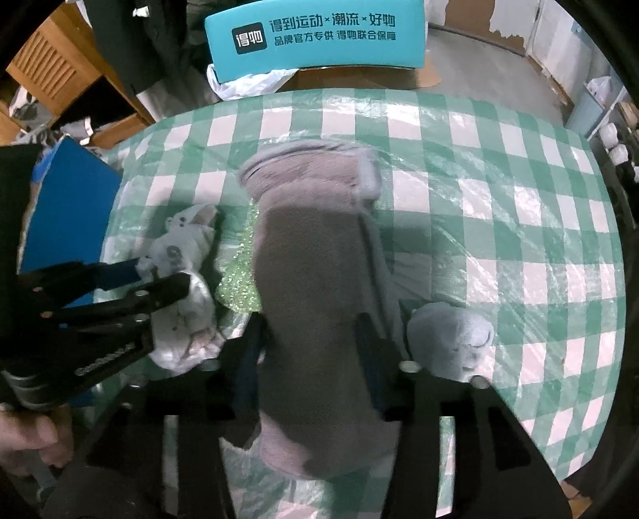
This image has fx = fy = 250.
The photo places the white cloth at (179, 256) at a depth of 6 in.
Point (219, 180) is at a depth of 8 in.
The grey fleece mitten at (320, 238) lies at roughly 5 in from the camera.
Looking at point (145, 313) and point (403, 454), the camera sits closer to point (403, 454).
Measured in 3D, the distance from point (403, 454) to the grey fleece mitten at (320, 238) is 4 in.
